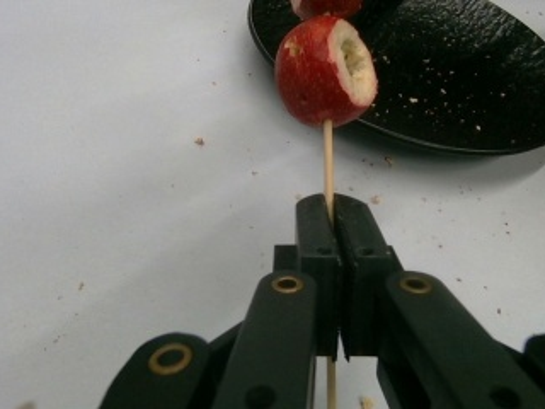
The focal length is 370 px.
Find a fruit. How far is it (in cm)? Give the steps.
Position in the image: (326, 79)
Endpoints: (299, 24), (348, 121)
Size in pixels = √((348 − 299)² + (121 − 24)²) = 109 px
Real size ≈ 2.6 cm
Depth = focal length × real size ÷ size in pixels = 370 × 2.6 ÷ 109 = 8.8 cm
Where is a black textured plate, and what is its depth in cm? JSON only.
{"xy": [476, 96], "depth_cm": 22.6}
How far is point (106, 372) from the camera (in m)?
0.116
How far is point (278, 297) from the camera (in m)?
0.068
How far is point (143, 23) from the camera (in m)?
0.235
